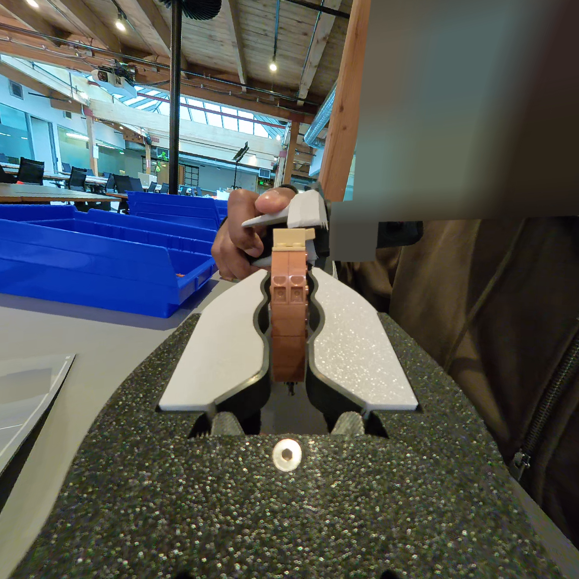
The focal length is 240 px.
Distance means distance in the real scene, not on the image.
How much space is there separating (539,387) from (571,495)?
0.229 feet

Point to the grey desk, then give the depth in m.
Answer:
(78, 332), 0.273 m

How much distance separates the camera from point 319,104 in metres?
4.93

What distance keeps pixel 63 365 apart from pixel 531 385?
15.94 inches

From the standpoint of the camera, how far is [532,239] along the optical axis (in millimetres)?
215

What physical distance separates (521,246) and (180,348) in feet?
0.95

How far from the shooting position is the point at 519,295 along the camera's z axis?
0.22 m

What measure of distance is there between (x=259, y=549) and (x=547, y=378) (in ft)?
0.84

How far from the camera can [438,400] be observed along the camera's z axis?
0.06m

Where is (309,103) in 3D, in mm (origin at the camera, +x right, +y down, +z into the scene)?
(398, -3699, 4825)

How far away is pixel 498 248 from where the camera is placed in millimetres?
238

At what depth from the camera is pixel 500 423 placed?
0.21 metres

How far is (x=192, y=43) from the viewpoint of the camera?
4.04m

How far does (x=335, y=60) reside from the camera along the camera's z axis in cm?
377.9

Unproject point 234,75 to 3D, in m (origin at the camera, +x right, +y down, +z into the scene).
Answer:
(-1.076, -4.156, 4.725)

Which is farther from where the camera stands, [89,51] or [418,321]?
[89,51]

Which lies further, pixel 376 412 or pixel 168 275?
pixel 168 275

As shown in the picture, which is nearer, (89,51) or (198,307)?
(198,307)

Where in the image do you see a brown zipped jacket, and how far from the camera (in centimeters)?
[485, 344], 23.5 centimeters

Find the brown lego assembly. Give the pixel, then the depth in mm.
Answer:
[289, 319], 114 mm
